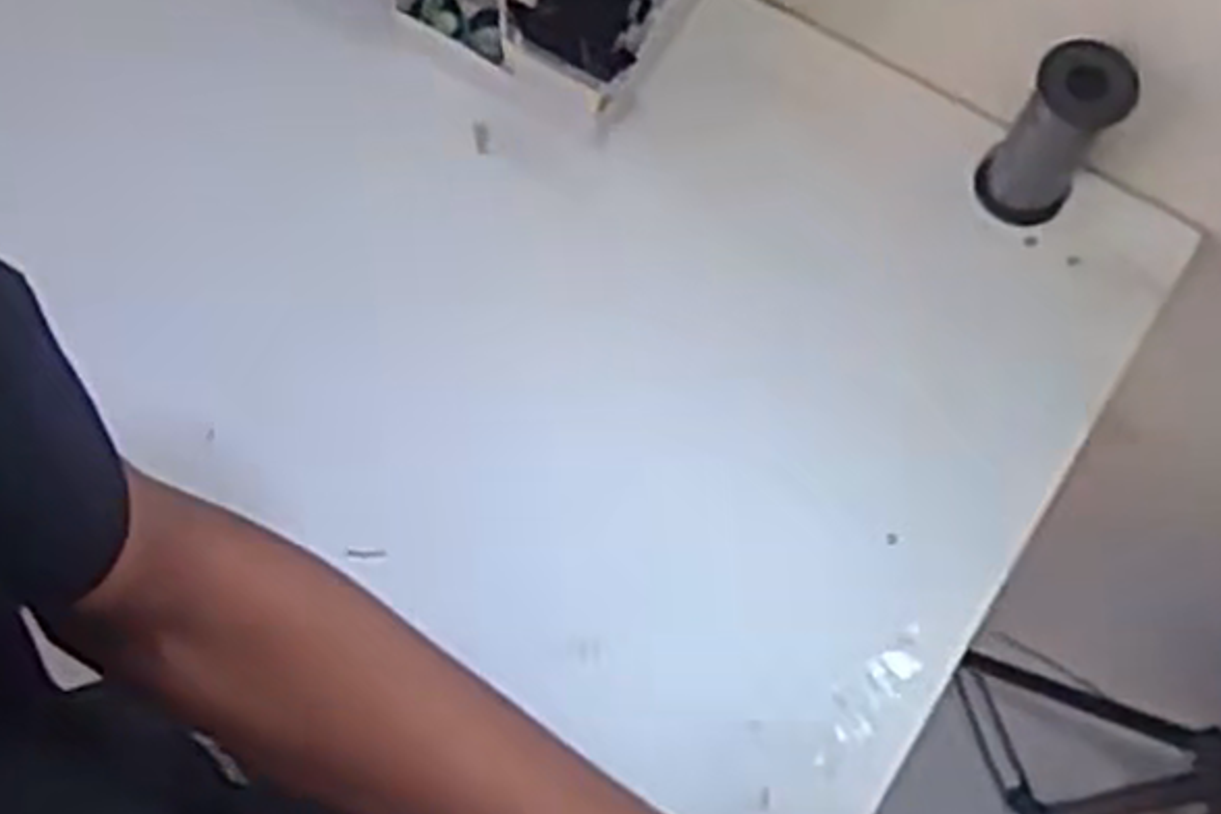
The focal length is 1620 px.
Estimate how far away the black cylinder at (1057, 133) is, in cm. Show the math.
Edge pixels: (1113, 46), (996, 220)
True size ≈ 11.2 cm
Apparent size = √((1113 - 996)² + (220 - 46)²) = 210 px
Depth = focal length × true size / apparent size = 1620 × 11.2 / 210 = 86.4 cm
